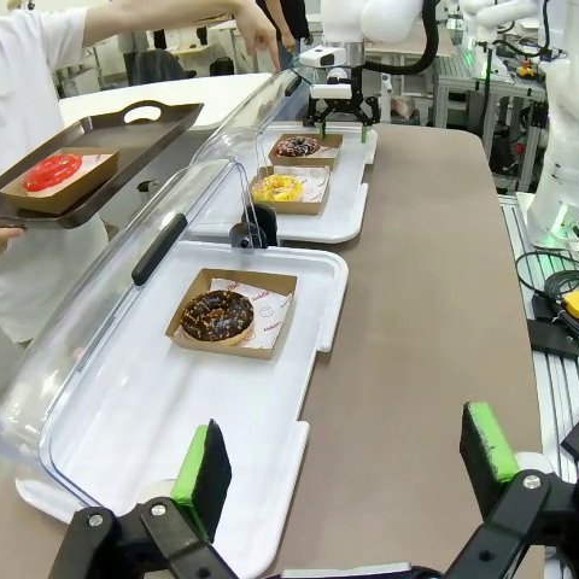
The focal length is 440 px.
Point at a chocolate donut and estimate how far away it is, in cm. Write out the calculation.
Pixel: (217, 316)
Opposite edges: (183, 311), (252, 321)
Size in pixels = √((252 − 183)² + (321 − 311)²) = 70 px
True size ≈ 9.0 cm
Depth = focal length × true size / size in pixels = 440 × 9.0 / 70 = 56.6 cm
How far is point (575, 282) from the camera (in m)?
0.787
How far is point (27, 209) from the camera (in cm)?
47.2
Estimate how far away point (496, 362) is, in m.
0.499
